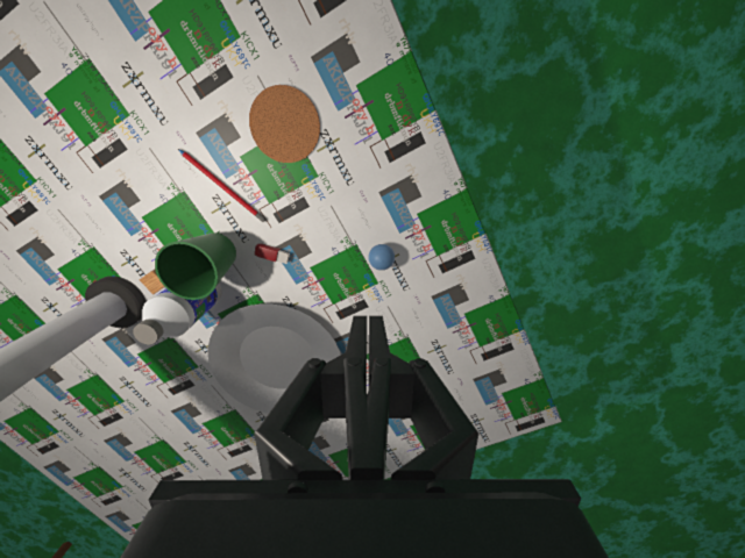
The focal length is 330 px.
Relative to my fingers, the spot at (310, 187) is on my left.
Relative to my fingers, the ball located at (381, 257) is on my right.
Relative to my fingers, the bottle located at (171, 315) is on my left.
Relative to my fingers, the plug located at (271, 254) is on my left.
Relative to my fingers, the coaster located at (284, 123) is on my left.
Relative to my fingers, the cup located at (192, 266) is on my left.
